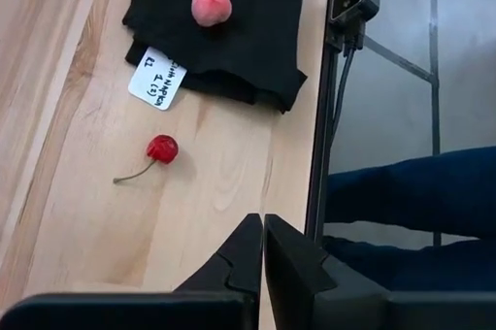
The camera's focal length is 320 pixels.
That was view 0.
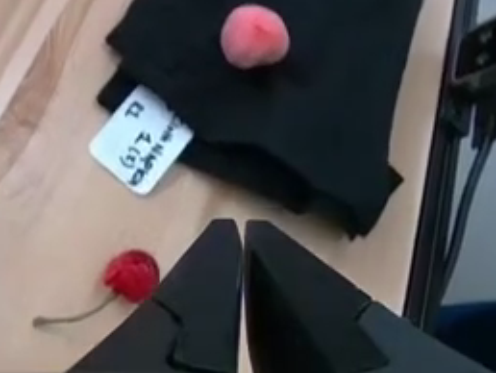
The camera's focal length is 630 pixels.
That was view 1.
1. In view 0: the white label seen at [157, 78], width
1.4 inches
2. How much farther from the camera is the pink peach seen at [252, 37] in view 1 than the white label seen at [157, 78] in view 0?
2.0 inches
